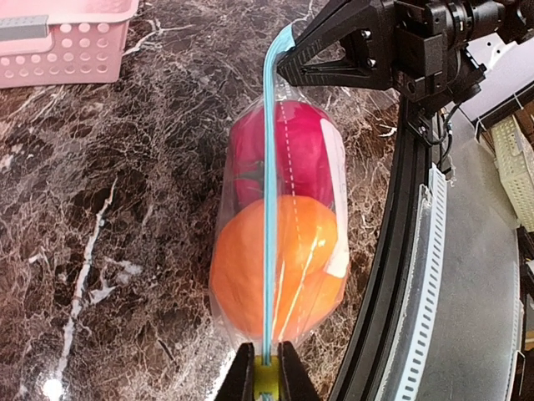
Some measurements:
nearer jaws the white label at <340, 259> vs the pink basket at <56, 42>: The white label.
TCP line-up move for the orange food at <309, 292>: Right by 1.9 cm, up by 0.3 cm.
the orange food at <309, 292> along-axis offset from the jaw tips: 2.9 cm.
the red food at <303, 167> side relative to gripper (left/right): Right.
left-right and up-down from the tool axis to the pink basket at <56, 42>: Left by 15.7 cm, up by 13.4 cm.
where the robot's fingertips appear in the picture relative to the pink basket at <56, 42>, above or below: Below.
